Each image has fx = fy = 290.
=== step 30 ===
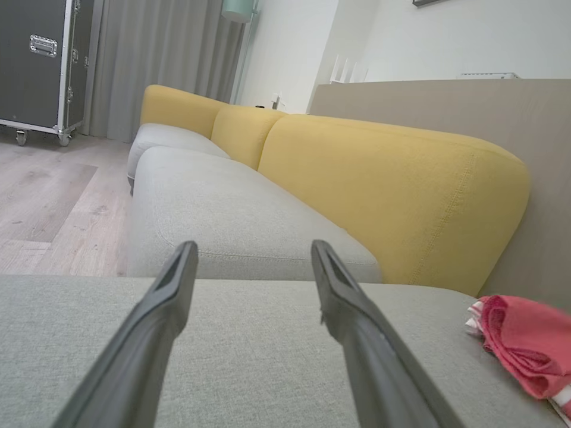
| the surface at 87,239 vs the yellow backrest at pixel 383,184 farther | The surface at 87,239. |
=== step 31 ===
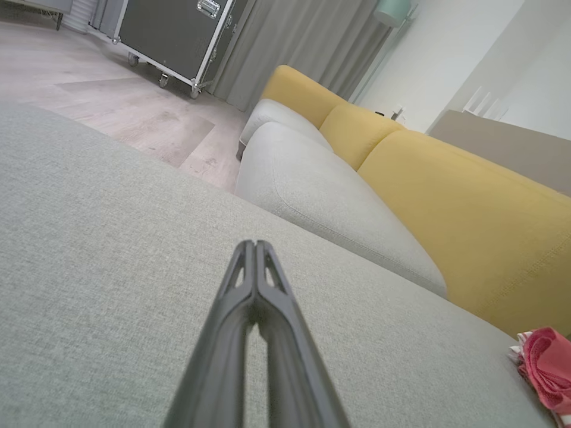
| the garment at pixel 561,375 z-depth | 0.4 meters. |
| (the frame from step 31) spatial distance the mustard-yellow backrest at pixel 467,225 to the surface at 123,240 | 1.0 meters. |
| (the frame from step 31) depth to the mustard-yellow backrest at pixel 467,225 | 0.9 meters. |
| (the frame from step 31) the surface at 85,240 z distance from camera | 0.2 meters. |
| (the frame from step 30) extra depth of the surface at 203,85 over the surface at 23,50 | 1.6 meters. |
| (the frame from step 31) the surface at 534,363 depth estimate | 0.4 meters. |
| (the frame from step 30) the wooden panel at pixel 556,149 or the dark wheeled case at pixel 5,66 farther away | The dark wheeled case. |
